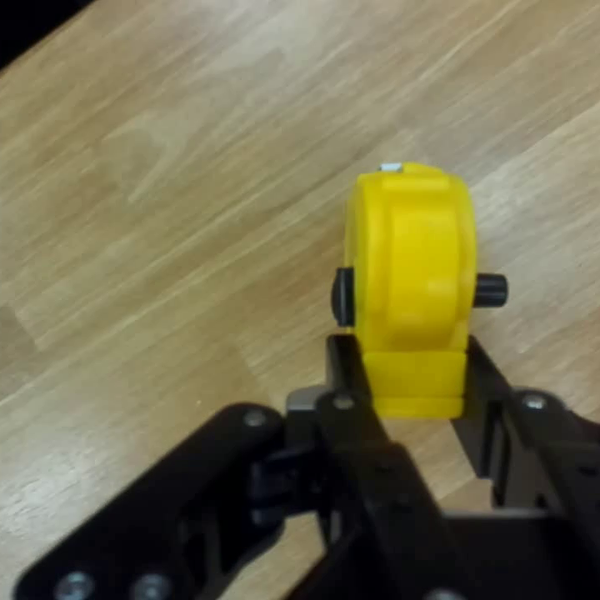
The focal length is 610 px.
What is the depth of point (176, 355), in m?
0.210
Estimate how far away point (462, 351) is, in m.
0.149
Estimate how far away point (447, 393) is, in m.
0.151
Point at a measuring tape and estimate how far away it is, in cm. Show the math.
Position in the image: (421, 267)
Edges: (397, 418), (441, 170)
Span in pixels = sqrt((441 - 397)^2 + (418 - 170)^2) = 252 px
Actual span ≈ 6.3 cm
Distance = focal length * actual span / span in pixels = 610 * 6.3 / 252 = 15.2 cm
